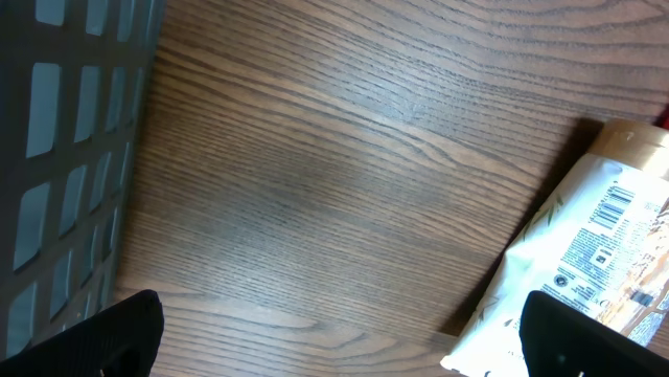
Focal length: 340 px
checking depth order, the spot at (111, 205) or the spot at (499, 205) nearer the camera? the spot at (111, 205)
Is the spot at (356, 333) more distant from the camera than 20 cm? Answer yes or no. yes
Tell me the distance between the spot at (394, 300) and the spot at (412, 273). about 2.6 cm
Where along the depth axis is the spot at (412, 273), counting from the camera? about 26.1 cm
